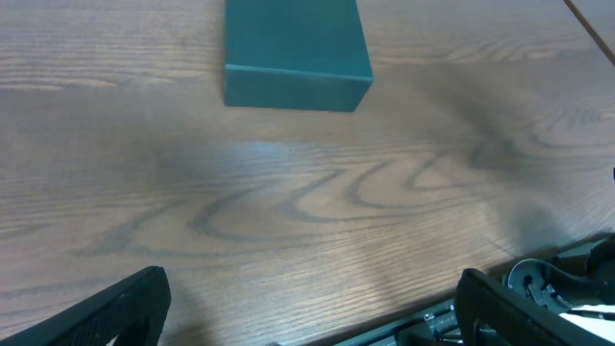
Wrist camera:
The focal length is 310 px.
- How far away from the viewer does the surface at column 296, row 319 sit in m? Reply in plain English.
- The estimated depth of the surface at column 296, row 319 from the camera is 0.365 meters.
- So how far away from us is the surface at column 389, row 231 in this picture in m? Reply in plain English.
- The distance from the camera to the surface at column 389, row 231 is 0.440 meters.
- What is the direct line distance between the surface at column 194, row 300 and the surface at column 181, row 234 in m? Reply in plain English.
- The real-world distance between the surface at column 194, row 300 and the surface at column 181, row 234 is approximately 0.077 meters.
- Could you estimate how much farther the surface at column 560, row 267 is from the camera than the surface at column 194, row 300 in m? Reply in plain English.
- The surface at column 560, row 267 is more remote from the camera than the surface at column 194, row 300 by 0.081 meters.
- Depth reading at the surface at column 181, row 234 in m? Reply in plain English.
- The z-distance from the camera to the surface at column 181, row 234 is 0.371 meters.
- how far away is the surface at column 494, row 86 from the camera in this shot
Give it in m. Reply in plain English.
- The surface at column 494, row 86 sits 0.620 meters from the camera.
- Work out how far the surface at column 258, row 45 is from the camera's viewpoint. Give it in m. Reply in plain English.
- The range from the camera to the surface at column 258, row 45 is 0.404 meters.
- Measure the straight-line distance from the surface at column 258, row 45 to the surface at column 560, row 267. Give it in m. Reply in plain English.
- The actual distance between the surface at column 258, row 45 and the surface at column 560, row 267 is close to 0.511 meters.
